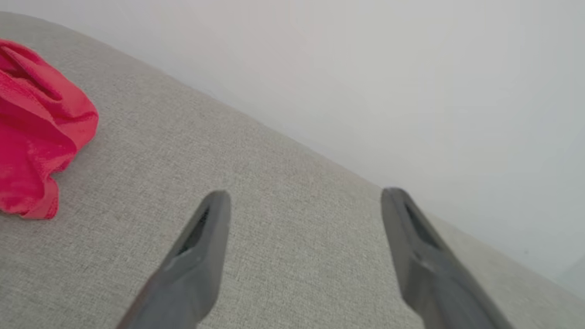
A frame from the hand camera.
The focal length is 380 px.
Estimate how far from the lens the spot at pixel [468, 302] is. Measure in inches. 2.6 inches from the camera.
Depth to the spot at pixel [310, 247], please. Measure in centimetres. 30.8 centimetres, roughly.
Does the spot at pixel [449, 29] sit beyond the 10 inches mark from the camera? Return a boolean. true
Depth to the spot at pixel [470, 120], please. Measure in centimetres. The spot at pixel [470, 120] sits about 60.8 centimetres away.
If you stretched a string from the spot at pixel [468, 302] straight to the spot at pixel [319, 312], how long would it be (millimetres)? roughly 213 millimetres
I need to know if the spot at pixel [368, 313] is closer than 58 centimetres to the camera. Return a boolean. true
